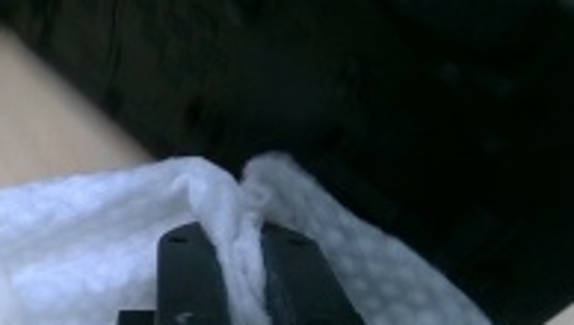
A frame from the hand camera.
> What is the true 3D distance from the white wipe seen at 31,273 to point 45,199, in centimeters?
Approximately 1.1 centimeters.
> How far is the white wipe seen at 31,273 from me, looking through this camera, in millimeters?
Approximately 86 millimeters.
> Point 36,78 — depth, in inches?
Approximately 5.5 inches.
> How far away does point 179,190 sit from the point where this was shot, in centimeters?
Approximately 8.9 centimeters.
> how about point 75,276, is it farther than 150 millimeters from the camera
No.
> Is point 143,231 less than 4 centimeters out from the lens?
No.
